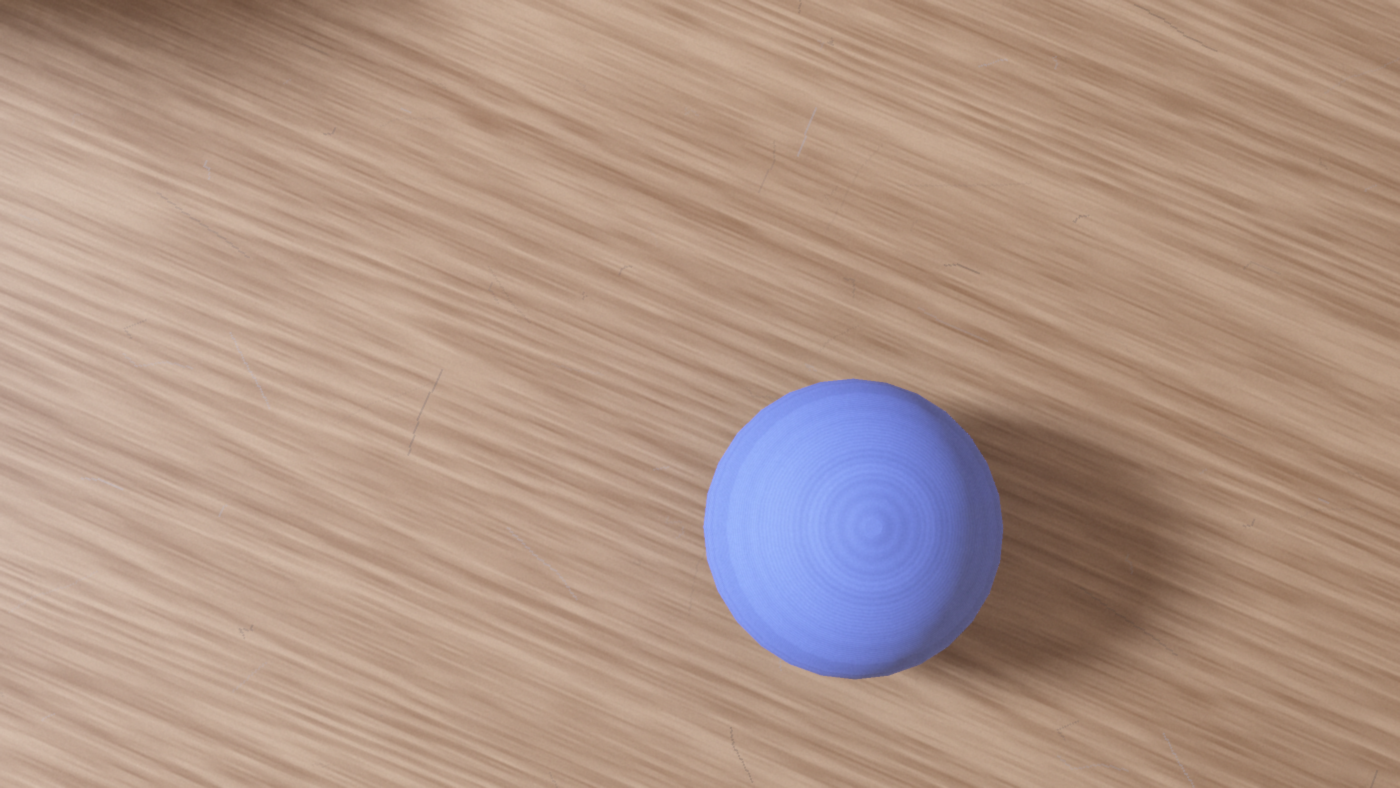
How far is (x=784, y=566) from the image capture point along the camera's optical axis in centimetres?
21.0

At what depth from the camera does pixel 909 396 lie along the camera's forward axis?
0.223 m

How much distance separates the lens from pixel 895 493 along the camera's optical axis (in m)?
0.208

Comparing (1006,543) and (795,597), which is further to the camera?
(1006,543)

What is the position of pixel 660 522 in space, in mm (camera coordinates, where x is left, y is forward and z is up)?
(7, 255, -24)

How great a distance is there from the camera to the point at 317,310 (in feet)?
0.844

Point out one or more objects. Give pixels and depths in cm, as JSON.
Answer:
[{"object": "ball", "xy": [853, 529], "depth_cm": 20.6}]

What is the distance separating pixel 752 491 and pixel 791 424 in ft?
0.040

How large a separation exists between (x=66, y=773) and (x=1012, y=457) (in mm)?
181

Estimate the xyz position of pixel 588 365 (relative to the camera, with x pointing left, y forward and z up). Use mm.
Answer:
(21, 257, 5)

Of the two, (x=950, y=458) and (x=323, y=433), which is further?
(x=323, y=433)

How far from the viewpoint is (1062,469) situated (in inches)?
10.14

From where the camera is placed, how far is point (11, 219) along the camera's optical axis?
0.845 ft

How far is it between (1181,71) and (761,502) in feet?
0.413

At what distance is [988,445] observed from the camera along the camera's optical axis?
25.8 centimetres

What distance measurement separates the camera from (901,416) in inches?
8.51

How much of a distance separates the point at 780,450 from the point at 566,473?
55 millimetres
